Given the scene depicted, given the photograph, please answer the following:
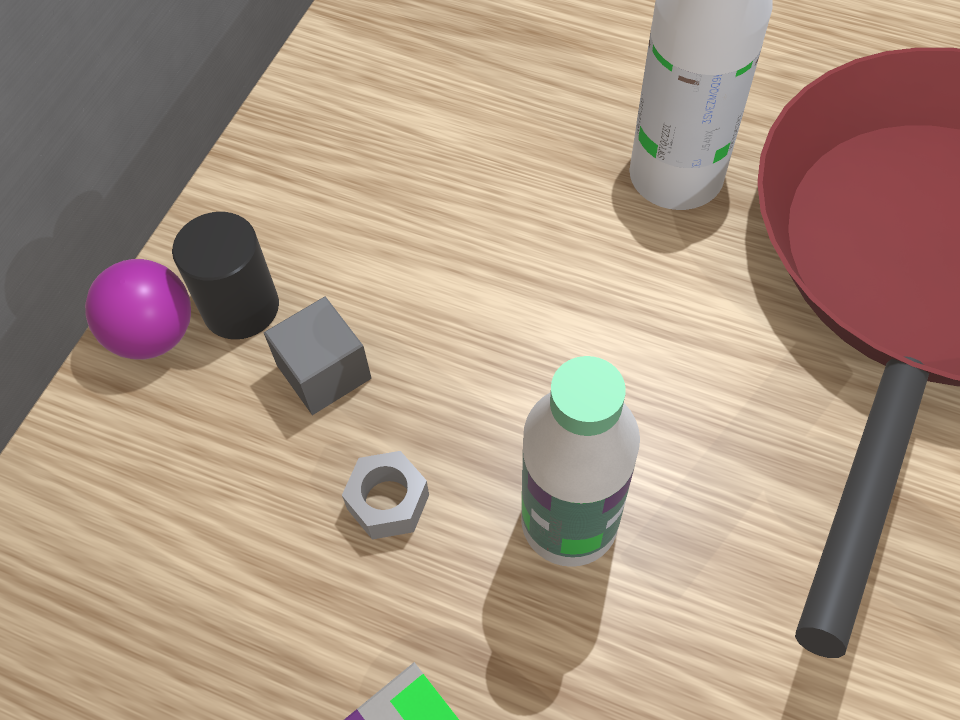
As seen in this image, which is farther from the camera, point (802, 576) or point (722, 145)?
point (722, 145)

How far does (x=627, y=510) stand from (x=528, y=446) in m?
0.12

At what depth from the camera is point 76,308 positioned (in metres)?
0.75

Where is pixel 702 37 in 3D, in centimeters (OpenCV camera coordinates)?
(11.2, -16.3, 52.2)

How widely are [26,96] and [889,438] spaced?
53.4cm

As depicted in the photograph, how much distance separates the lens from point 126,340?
1.840 ft

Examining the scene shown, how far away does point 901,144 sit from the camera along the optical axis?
658 millimetres

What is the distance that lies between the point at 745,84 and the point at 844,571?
265 mm

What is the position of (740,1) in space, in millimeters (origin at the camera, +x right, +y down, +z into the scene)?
(129, -177, 509)

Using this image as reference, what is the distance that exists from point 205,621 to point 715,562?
262 mm

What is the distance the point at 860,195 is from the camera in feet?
2.10

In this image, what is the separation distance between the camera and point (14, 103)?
625mm

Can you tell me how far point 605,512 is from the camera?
1.551 feet

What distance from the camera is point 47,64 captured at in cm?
64.1

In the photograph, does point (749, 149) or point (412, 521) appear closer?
point (412, 521)

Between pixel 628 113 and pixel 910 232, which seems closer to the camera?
pixel 910 232

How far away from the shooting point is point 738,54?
0.53m
